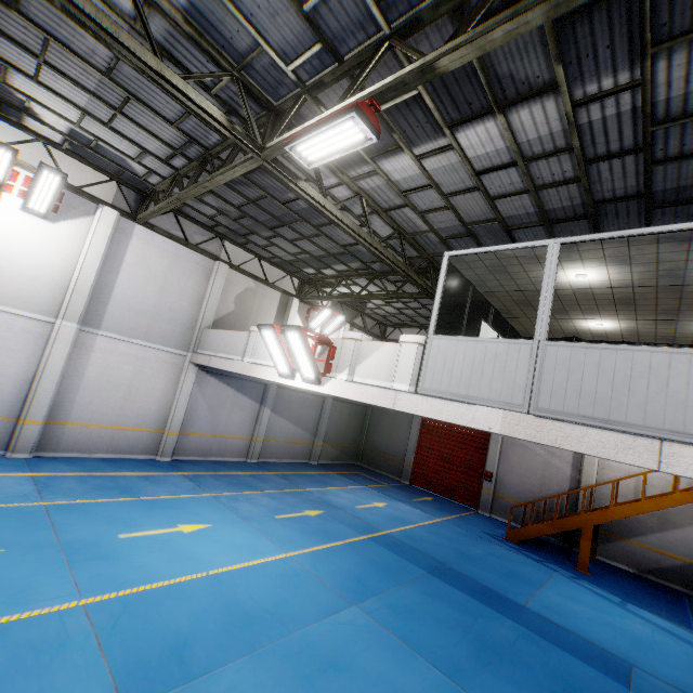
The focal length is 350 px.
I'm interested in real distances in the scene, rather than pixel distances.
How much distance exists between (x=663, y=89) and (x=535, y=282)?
3405 mm

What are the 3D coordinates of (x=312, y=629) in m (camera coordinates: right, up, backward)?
(-0.56, -4.66, -5.71)

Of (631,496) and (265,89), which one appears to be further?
(631,496)

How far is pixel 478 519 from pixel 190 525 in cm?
1226

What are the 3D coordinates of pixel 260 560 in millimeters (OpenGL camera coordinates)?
(-1864, -4631, -7504)

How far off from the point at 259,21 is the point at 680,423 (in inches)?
326

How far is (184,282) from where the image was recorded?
13320 mm

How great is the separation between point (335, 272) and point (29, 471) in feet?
40.1

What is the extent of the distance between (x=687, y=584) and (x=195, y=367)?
19.1 metres

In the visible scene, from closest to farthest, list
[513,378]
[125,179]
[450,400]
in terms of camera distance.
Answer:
1. [513,378]
2. [450,400]
3. [125,179]

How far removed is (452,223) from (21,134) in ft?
40.7

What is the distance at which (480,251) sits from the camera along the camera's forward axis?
6.70m

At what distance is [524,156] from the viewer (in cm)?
683

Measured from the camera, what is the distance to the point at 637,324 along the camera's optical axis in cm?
838

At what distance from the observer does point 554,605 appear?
8.62m

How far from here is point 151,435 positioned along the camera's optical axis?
42.1 feet

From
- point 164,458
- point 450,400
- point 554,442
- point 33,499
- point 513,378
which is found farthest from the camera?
point 164,458

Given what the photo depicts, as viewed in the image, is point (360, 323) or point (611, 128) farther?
point (360, 323)

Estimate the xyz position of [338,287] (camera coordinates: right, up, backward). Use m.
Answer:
(-0.41, 3.02, -17.70)

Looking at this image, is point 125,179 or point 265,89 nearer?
point 265,89

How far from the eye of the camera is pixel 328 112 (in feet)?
18.3

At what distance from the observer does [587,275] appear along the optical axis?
665 centimetres

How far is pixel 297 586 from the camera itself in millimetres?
6848
